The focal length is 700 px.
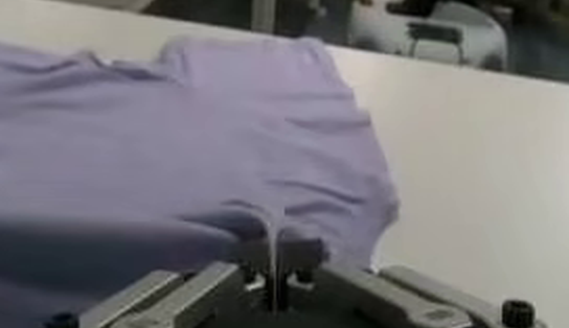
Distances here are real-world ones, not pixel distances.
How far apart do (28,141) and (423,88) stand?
336 mm

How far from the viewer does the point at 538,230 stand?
17.44 inches

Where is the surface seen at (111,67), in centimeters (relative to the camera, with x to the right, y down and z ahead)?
(-14.6, -8.2, 58.6)

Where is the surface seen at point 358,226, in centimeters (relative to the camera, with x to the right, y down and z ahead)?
(4.6, 3.8, 42.9)

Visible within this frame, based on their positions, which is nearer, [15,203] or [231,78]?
[15,203]

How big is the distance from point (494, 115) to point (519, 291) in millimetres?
229

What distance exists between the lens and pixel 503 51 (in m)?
2.332

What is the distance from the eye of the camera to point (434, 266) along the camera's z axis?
0.405m

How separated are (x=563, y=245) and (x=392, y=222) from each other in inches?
4.24

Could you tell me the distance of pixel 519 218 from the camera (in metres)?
0.455

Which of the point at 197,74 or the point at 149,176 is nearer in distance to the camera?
the point at 149,176

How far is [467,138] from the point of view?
54.3cm

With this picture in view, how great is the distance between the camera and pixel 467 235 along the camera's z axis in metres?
0.434

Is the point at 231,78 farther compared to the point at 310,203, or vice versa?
the point at 231,78

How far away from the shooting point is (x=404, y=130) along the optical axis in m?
0.548

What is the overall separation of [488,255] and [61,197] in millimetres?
261

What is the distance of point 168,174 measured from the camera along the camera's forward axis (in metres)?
0.461

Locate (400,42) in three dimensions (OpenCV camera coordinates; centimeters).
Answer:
(38.2, -40.0, 226.8)

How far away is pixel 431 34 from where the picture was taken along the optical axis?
229.7 centimetres

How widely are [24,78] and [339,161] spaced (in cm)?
26.8

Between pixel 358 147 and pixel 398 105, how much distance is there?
0.090 metres
